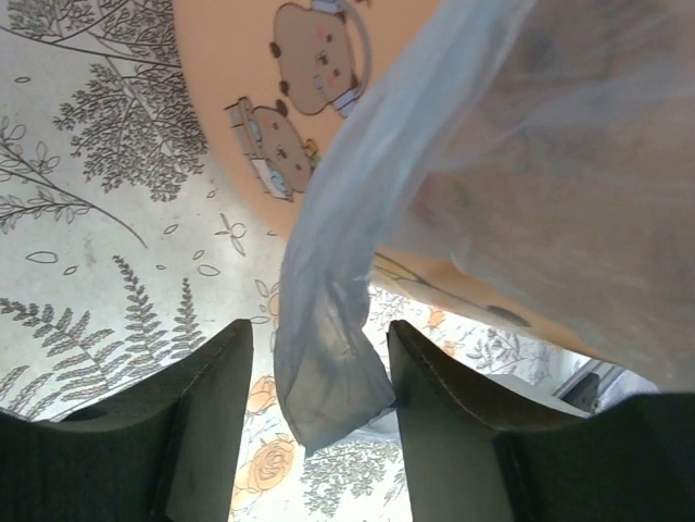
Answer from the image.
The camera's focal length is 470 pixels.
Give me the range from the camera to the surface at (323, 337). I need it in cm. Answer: 11.5 centimeters
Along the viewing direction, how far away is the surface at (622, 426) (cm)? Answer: 3.8 centimeters
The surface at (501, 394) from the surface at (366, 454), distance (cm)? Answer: 21.6 centimeters
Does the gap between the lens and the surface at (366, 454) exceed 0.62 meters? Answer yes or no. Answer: No
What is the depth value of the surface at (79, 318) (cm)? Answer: 15.4 centimeters
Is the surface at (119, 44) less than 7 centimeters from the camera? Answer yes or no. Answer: No
